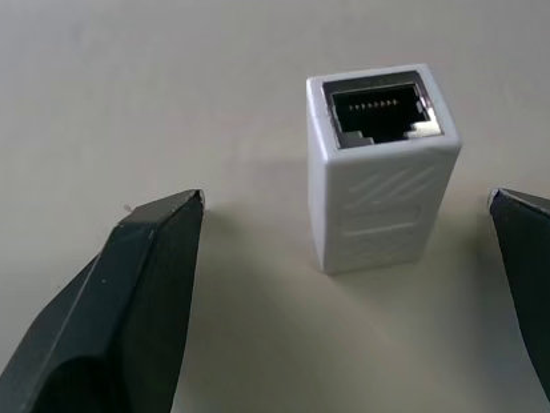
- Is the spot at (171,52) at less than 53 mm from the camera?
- nope
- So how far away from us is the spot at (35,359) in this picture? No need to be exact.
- ~63 mm
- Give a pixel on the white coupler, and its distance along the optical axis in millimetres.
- (381,167), 79 mm
